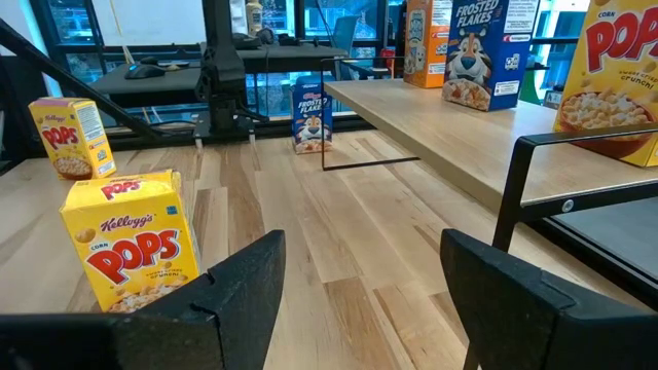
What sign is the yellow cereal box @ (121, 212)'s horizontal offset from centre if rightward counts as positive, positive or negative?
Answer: negative
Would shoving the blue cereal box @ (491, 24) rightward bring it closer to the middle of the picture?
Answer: no
